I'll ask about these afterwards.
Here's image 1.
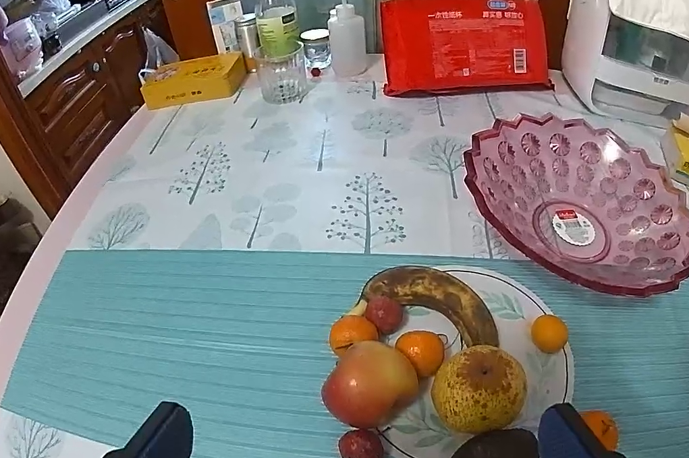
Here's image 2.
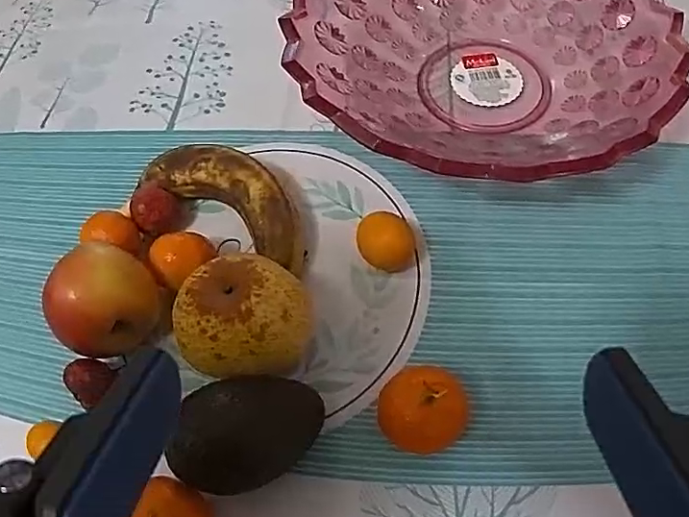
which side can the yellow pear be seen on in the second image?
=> left
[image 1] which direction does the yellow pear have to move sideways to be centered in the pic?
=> left
